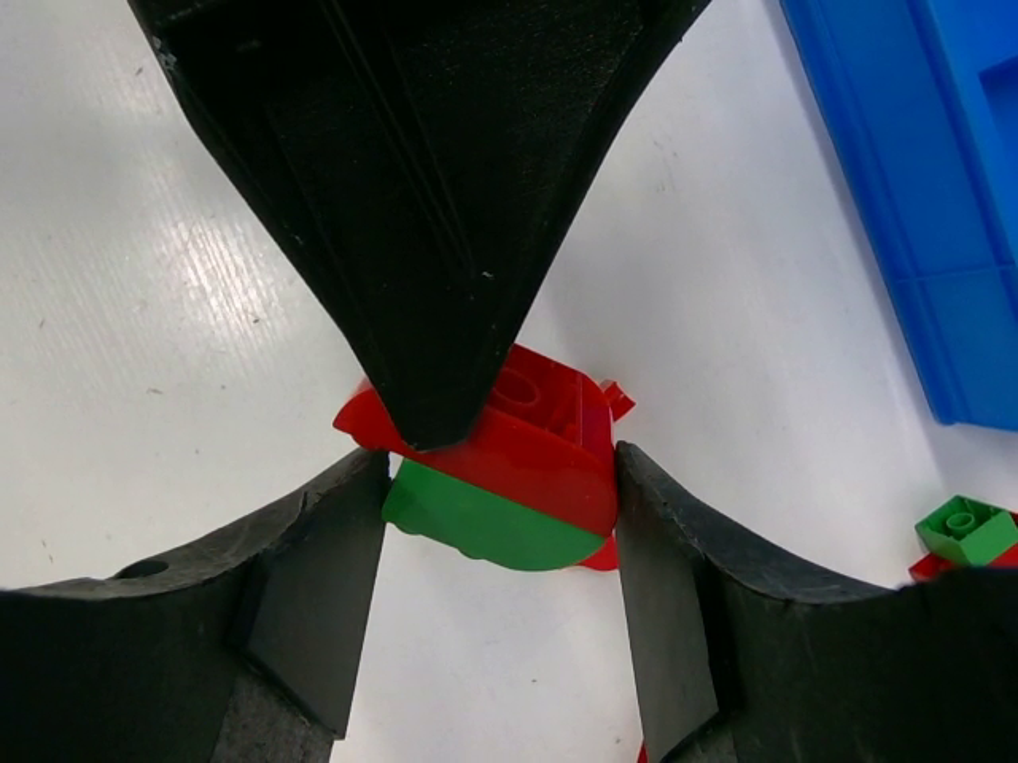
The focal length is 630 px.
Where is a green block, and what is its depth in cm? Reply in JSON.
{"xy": [433, 504], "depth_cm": 13.5}
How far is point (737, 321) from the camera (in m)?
0.330
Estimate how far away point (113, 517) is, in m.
0.297
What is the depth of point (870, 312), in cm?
33.9
